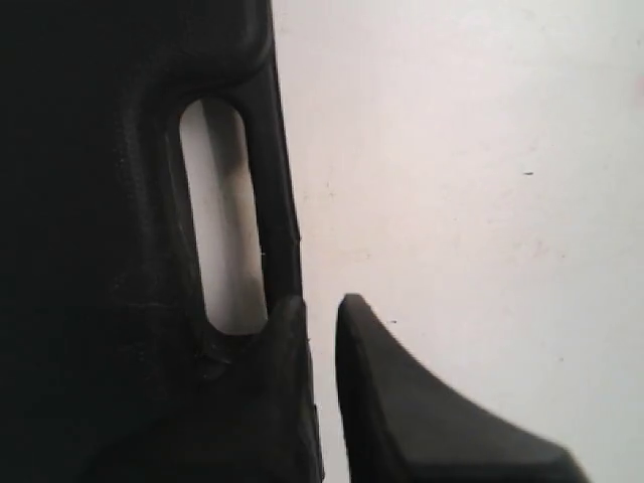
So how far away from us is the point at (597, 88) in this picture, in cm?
about 21.1 cm
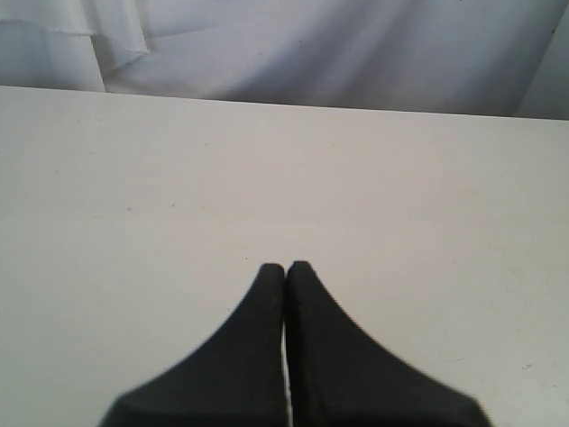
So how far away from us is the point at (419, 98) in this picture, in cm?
about 88.5 cm
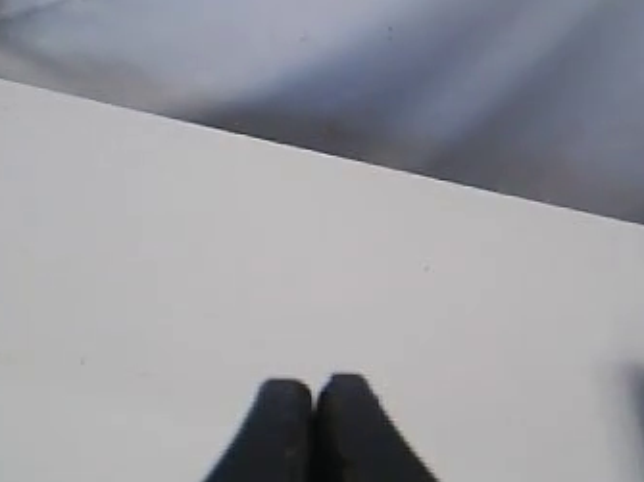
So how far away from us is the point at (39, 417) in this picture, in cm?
about 42.7 cm
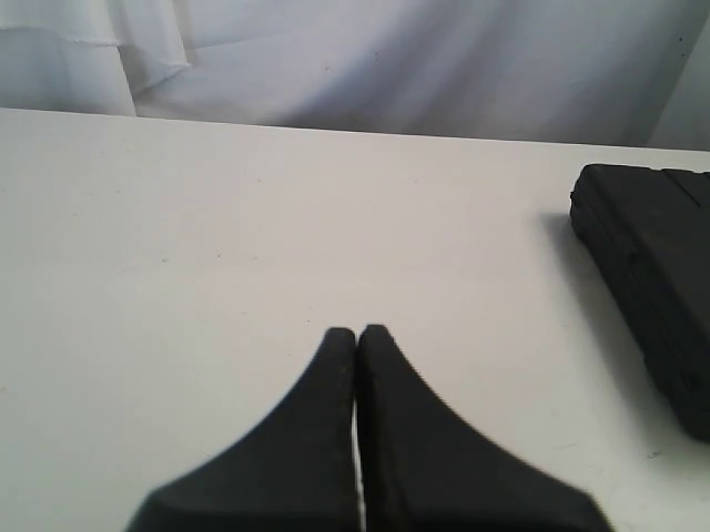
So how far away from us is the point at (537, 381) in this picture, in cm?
about 35.6 cm
